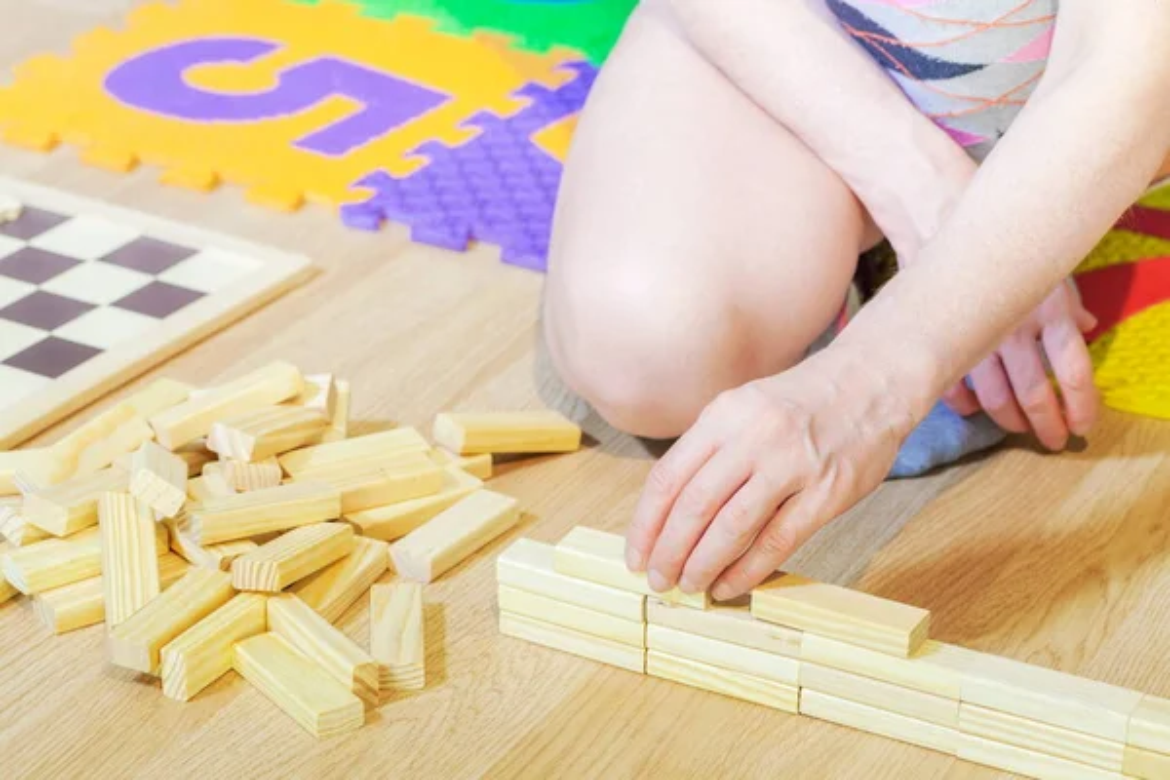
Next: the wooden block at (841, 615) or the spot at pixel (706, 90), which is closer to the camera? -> The wooden block at (841, 615)
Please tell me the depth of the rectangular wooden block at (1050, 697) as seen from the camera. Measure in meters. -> About 1.06 m
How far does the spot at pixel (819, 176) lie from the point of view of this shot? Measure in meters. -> About 1.31 m
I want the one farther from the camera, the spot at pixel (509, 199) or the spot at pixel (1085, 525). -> The spot at pixel (509, 199)
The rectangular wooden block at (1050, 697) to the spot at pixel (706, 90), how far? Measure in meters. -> About 0.40 m
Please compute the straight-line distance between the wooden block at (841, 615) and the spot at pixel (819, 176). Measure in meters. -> About 0.30 m
